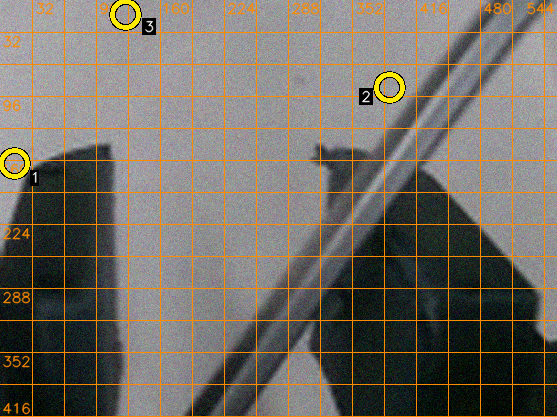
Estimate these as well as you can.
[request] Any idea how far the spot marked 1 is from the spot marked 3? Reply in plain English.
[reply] Roughly 1.3 in in a straight line.
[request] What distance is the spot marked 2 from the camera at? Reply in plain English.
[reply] It's roughly 6.5 in from the lens.
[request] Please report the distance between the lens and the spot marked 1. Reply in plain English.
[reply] It's 6.0 in away.
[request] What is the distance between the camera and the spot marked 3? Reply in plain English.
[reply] 6.4 in.
